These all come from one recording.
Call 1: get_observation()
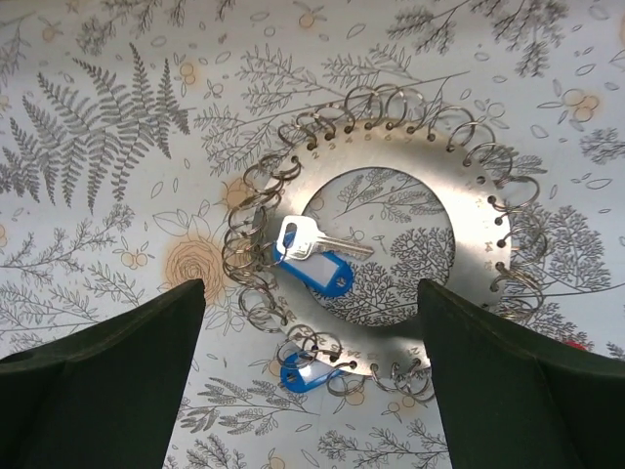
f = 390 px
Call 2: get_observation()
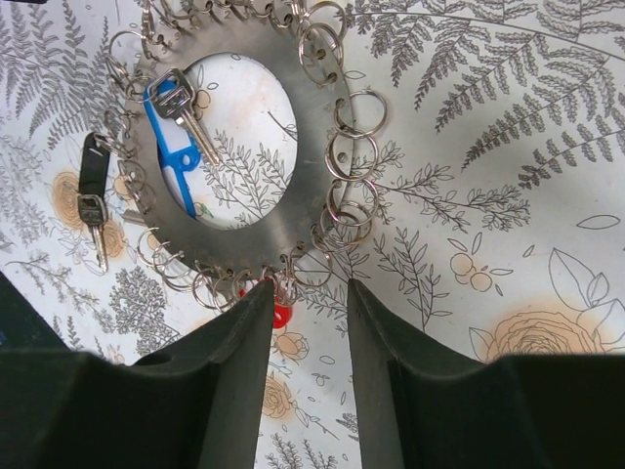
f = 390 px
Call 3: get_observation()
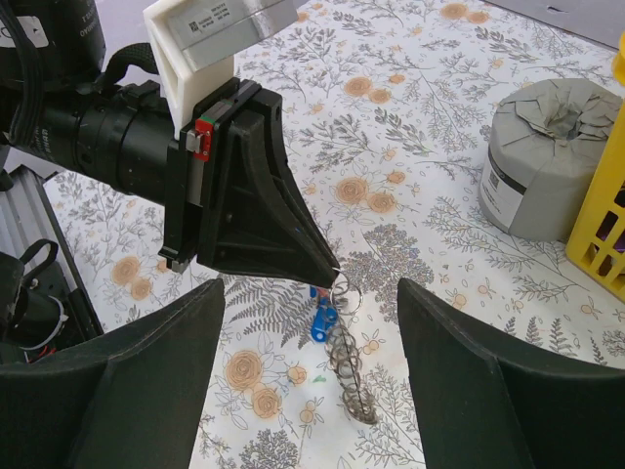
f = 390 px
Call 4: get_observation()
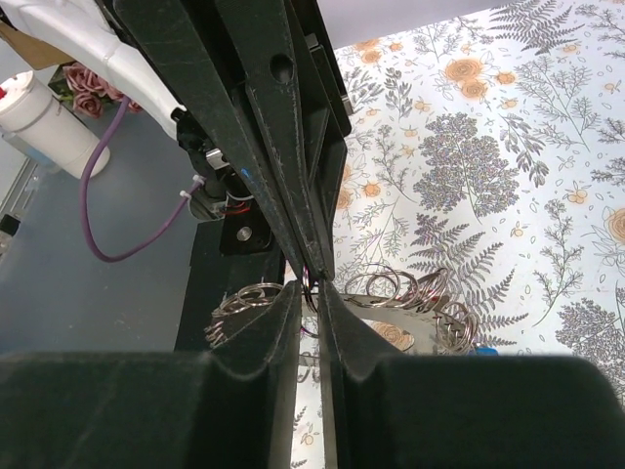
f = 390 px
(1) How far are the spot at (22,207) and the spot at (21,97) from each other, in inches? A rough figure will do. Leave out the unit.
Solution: 9
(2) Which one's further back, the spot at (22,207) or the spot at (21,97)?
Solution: spot at (22,207)
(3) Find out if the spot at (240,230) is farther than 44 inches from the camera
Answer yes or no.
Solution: no
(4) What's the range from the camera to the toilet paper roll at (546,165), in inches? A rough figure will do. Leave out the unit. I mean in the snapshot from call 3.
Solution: 12
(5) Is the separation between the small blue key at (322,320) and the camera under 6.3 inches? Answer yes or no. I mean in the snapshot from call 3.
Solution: no
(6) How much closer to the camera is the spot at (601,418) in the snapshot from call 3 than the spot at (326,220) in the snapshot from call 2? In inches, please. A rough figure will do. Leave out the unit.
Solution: 5
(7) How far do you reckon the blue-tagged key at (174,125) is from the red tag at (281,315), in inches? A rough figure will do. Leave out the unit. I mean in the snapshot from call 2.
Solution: 5
